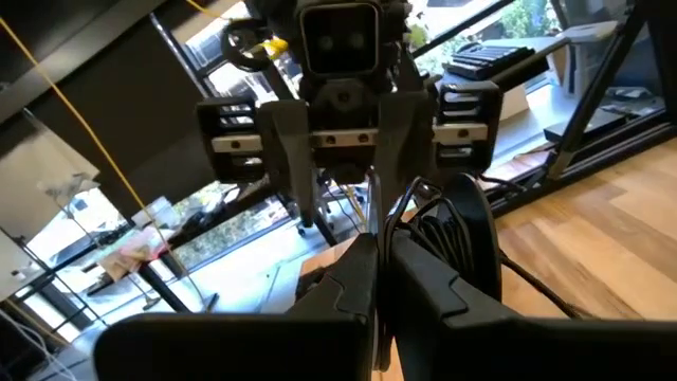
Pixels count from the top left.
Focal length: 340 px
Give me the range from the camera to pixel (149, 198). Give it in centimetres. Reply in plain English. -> From the lens, pixel (149, 198) is about 345.3cm away.
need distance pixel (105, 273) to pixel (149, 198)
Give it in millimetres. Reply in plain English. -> In the real scene, pixel (105, 273) and pixel (149, 198) are separated by 1470mm, point to point.
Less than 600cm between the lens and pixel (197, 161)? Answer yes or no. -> yes
